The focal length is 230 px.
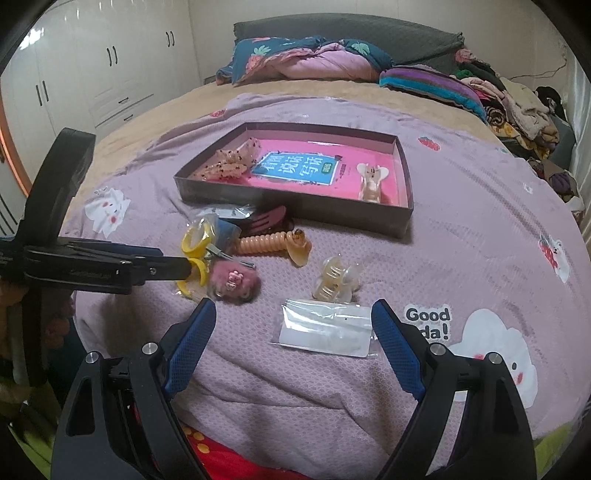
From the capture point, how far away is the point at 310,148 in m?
0.38

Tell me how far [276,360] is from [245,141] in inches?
16.12

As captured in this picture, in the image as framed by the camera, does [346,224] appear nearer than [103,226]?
Yes

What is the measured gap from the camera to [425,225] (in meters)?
0.24

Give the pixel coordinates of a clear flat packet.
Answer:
(325,327)

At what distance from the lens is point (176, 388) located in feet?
0.20

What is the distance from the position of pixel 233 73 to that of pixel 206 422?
160.6 cm

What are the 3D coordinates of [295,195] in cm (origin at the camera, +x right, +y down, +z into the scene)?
(0.2, -4.9, 23.2)

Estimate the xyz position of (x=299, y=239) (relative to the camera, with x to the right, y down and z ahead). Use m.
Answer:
(0.005, -0.003, 0.216)

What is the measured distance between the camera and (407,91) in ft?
2.87

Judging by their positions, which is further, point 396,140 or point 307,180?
point 396,140

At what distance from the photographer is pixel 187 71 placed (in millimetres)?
1928

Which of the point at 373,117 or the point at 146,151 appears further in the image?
the point at 373,117

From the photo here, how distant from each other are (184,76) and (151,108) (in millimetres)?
625

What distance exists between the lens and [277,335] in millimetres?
171

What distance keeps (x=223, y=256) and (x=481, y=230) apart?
31.5cm

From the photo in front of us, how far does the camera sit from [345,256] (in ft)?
0.72

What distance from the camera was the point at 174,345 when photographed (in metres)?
0.07
